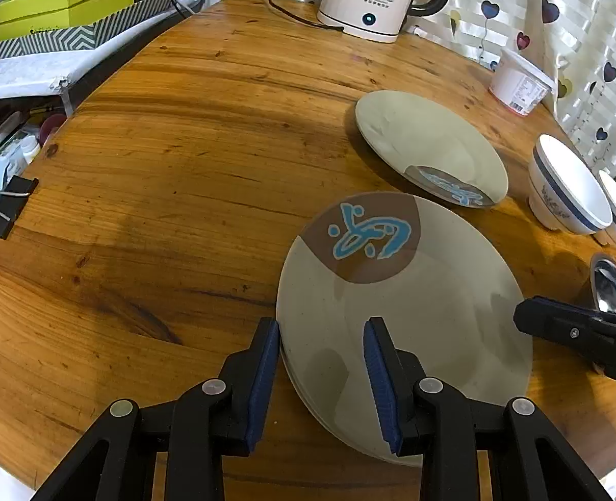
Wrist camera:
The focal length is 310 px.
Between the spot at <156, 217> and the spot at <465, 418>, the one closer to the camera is the spot at <465, 418>.
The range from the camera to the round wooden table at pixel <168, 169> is nineteen centimetres.
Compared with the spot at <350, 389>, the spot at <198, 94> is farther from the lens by twelve centimetres.
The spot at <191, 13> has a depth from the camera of forty-four centimetres.
